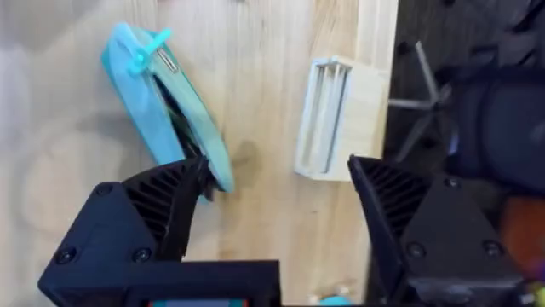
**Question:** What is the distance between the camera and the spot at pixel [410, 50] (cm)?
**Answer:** Depth: 172.9 cm.

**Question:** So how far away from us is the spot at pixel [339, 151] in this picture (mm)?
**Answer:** The spot at pixel [339, 151] sits about 481 mm away.

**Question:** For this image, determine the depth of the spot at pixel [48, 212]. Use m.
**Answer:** That's 0.382 m.

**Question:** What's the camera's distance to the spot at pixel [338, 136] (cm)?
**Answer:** It's 47.8 cm away.

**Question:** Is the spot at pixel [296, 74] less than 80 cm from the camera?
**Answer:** Yes

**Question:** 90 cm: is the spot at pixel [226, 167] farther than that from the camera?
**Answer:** No

